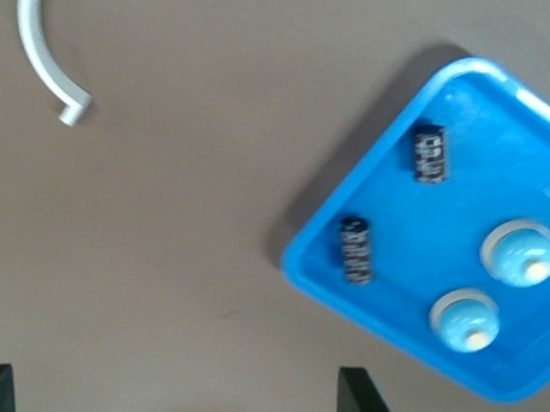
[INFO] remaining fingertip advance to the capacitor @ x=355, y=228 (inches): 13.6
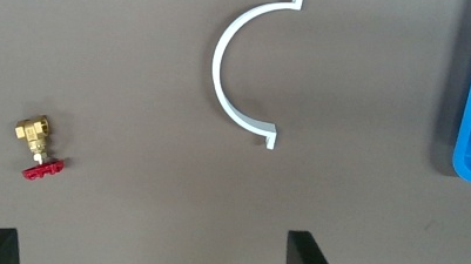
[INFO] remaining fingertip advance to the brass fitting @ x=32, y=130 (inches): 15.7
